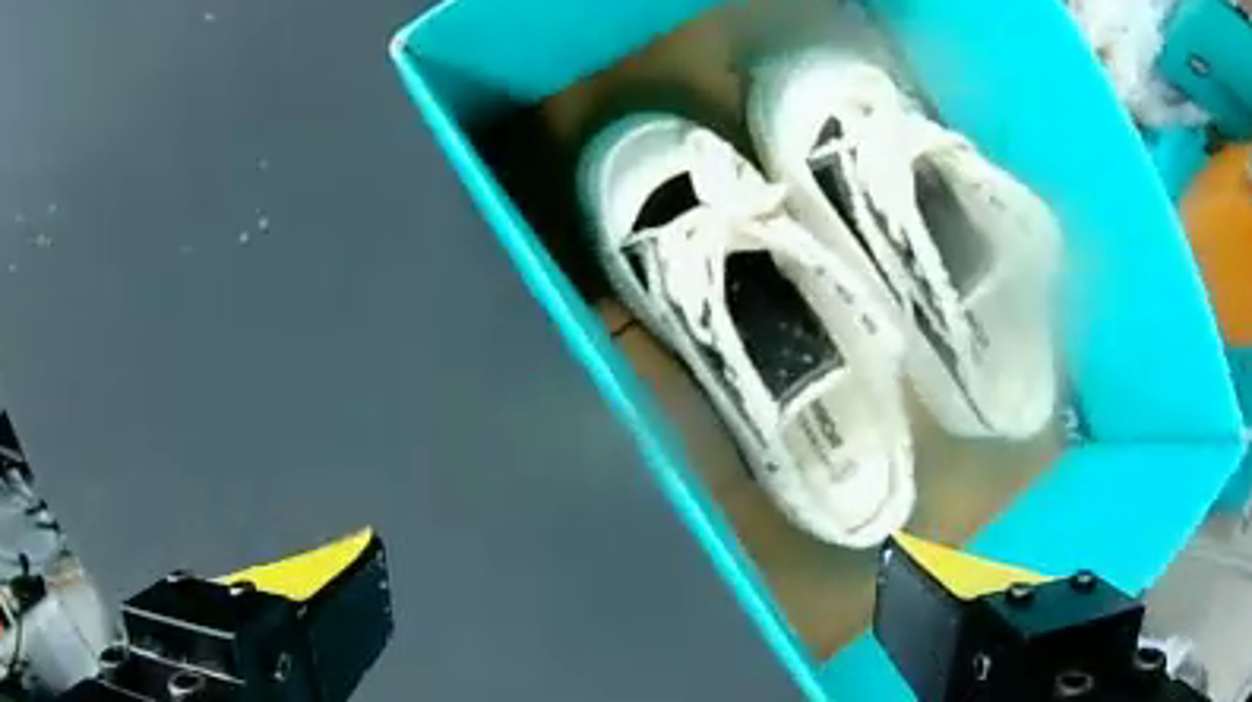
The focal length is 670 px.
Operator: Can the hand, opened 20cm, get around the shoe at (785, 339)? Yes or no?
Robot: Yes.
Operator: Along the viewing direction, how far away is the shoe at (785, 339) (centimetres)?
Robot: 31.2cm.
